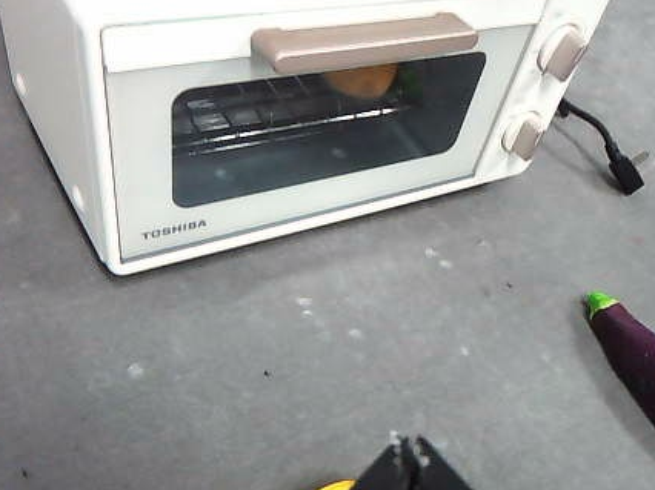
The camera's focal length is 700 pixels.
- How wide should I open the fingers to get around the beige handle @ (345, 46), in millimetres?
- approx. 24 millimetres
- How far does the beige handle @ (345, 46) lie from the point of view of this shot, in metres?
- approx. 0.366 metres
